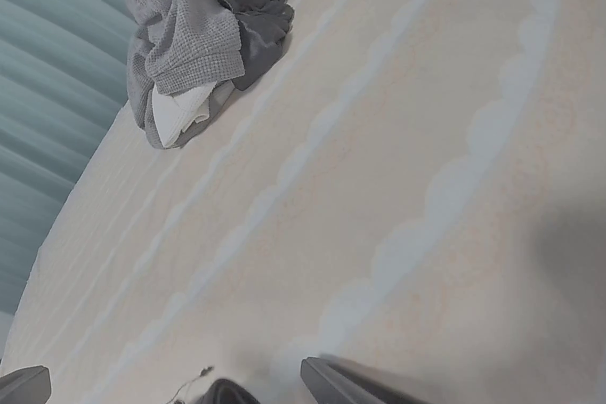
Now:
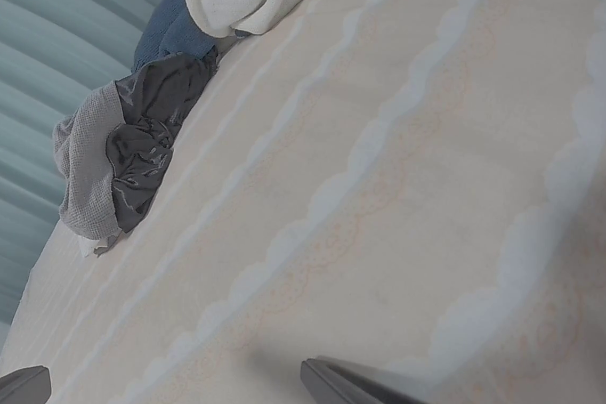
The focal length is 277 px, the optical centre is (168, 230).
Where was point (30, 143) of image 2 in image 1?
[40, 113]
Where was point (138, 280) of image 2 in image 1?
[329, 87]
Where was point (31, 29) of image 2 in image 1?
out of view
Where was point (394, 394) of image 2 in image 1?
on the gripper
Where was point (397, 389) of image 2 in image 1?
on the gripper
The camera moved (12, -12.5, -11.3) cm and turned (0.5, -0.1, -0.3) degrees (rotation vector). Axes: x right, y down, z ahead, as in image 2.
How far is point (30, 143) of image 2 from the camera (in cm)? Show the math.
Match in image 1: (40, 113)
Lens distortion: too large to triangulate
Estimated depth ≈ 152.4 cm
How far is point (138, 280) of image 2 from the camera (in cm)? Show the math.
Match in image 1: (329, 87)
Lens distortion: too large to triangulate
Estimated depth ≈ 24.8 cm
